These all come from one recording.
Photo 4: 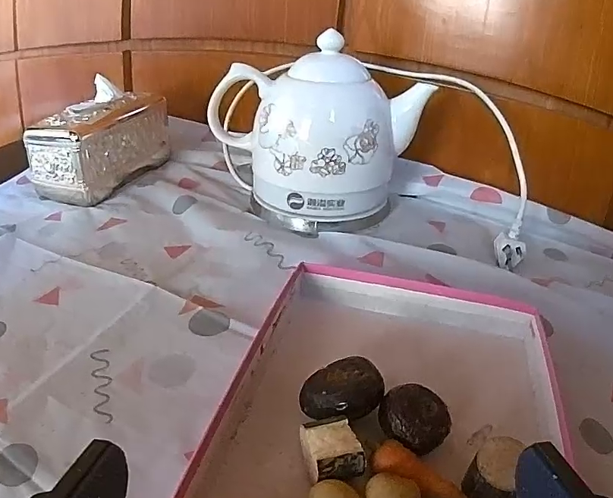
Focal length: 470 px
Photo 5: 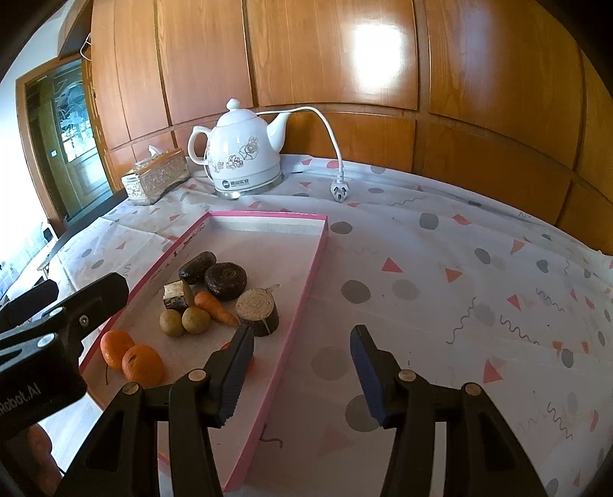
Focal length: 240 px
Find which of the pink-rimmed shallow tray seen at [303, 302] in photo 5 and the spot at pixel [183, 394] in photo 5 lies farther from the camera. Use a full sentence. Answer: Depth comparison of the pink-rimmed shallow tray seen at [303, 302] in photo 5 and the spot at pixel [183, 394] in photo 5: the farther is the pink-rimmed shallow tray seen at [303, 302] in photo 5.
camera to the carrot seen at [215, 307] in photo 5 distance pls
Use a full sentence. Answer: The range from the camera to the carrot seen at [215, 307] in photo 5 is 21 cm.
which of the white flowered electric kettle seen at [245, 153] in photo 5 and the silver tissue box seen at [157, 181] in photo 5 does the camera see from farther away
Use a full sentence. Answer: Of the white flowered electric kettle seen at [245, 153] in photo 5 and the silver tissue box seen at [157, 181] in photo 5, the more distant from the viewpoint is the silver tissue box.
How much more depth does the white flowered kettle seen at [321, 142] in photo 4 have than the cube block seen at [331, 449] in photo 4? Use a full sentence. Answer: The distance from the camera to the white flowered kettle seen at [321, 142] in photo 4 exceeds that to the cube block seen at [331, 449] in photo 4 by 22 cm.
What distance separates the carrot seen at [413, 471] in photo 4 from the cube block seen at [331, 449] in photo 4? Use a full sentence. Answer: Measured in 3D, the distance from the carrot seen at [413, 471] in photo 4 to the cube block seen at [331, 449] in photo 4 is 4 cm.
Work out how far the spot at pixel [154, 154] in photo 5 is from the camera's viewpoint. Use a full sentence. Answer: The z-distance from the camera to the spot at pixel [154, 154] in photo 5 is 49 cm.
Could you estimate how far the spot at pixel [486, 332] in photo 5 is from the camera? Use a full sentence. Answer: From where the picture was taken, the spot at pixel [486, 332] in photo 5 is about 18 cm away.
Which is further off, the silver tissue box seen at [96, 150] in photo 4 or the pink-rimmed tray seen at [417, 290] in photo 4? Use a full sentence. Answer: From the camera's viewpoint, the farther of the silver tissue box seen at [96, 150] in photo 4 and the pink-rimmed tray seen at [417, 290] in photo 4 is the silver tissue box.
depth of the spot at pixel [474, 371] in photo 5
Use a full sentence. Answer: The distance between the lens and the spot at pixel [474, 371] in photo 5 is 16 cm.
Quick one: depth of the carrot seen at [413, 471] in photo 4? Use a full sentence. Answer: The camera is separated from the carrot seen at [413, 471] in photo 4 by 21 cm.
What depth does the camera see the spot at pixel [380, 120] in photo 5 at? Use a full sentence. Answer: The depth of the spot at pixel [380, 120] in photo 5 is 39 cm.
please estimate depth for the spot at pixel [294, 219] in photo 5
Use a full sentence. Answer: The estimated depth of the spot at pixel [294, 219] in photo 5 from the camera is 31 cm.
